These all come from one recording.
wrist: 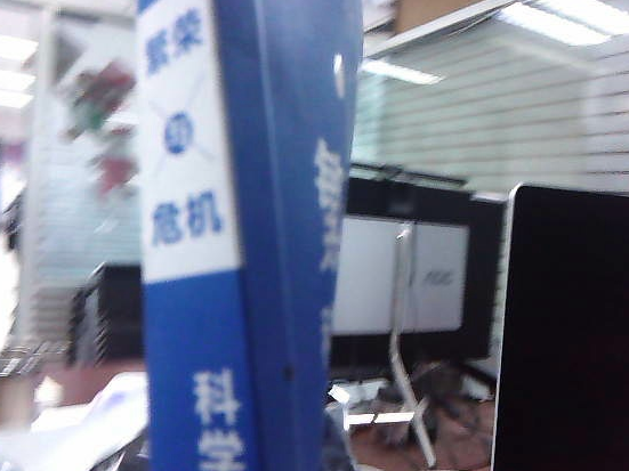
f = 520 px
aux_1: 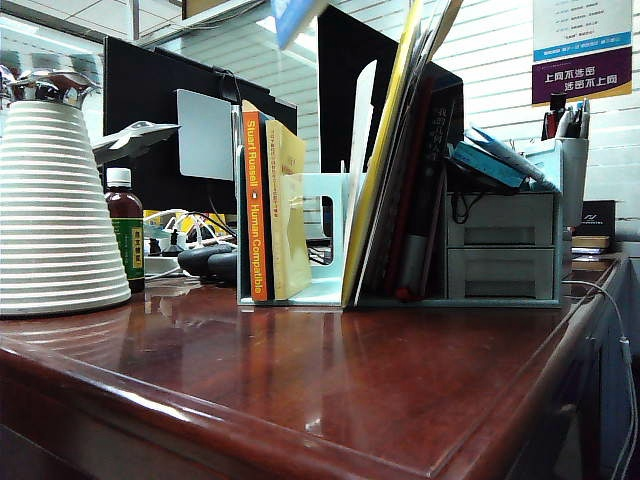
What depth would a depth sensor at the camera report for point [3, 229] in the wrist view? The camera is 2.39m from point [3, 229] in the wrist view.
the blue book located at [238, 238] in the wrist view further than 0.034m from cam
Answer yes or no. yes
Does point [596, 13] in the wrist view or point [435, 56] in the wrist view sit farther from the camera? Point [435, 56] in the wrist view lies farther out.
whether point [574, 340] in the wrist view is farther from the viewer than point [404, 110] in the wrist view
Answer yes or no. no
